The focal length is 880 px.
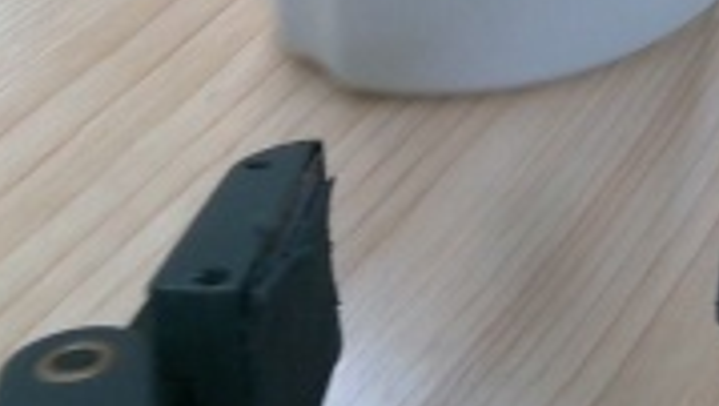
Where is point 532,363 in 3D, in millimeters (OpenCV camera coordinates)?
(31, 29, 152)

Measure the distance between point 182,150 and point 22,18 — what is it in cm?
5.2

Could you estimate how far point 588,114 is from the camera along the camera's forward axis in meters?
0.178

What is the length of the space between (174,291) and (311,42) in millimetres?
104

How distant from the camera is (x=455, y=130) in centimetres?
17.8

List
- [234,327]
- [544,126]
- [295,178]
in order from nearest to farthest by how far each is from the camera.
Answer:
[234,327]
[295,178]
[544,126]

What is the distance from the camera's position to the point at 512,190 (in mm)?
170

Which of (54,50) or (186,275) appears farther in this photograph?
(54,50)

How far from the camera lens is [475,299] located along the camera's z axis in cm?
15.9

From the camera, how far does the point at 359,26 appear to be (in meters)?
0.163

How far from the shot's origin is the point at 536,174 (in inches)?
6.75

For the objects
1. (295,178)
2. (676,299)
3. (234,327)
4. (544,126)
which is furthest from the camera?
(544,126)

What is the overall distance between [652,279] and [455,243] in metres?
0.038

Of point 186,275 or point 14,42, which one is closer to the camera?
point 186,275

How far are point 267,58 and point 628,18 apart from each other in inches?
2.99

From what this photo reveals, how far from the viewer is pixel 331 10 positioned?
162mm

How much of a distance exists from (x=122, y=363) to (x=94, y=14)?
0.140 meters

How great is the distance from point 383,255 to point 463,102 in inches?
1.54

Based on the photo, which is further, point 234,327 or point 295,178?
point 295,178

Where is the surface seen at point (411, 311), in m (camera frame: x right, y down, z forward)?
(0.010, 0.020, 0.159)

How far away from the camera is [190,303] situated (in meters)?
0.080

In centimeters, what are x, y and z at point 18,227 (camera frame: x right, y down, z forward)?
(-6.3, 0.5, 17.3)

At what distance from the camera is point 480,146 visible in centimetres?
17.6
